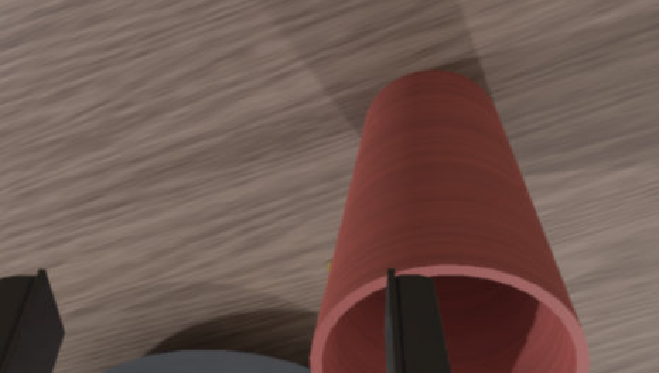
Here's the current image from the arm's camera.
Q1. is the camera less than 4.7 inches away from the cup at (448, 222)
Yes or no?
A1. no

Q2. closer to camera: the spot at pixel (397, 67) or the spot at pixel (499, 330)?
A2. The spot at pixel (499, 330), by the look of it.

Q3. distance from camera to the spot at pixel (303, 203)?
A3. Its depth is about 12.9 inches.

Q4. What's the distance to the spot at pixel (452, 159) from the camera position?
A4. About 9.2 inches from the camera.

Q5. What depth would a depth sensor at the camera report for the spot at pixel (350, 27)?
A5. Around 11.1 inches.

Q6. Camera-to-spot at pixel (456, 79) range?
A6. I'd say 11.2 inches.

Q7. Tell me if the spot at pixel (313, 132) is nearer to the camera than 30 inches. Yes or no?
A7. yes

